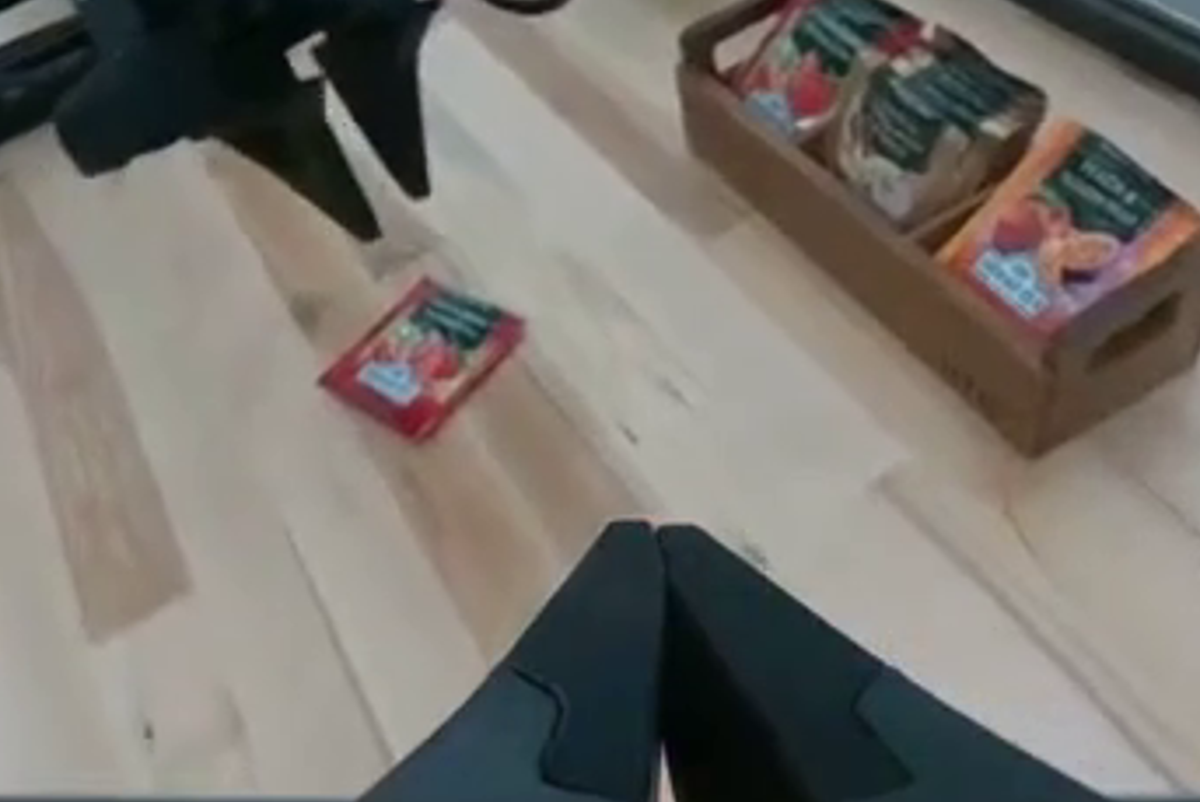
(1) Can you tell me which is farther away, the red packet at <446, 337> or the wooden box?
Solution: The red packet
(2) What does the orange packet at <1082, 222> measure across? (in centimetres)
Solution: 6.7 centimetres
(3) please estimate depth for the orange packet at <1082, 222>
(in centimetres)
Solution: 40.1 centimetres
(4) What's the grasp width for the red packet at <446, 337>? (in centimetres)
Solution: 7.4 centimetres
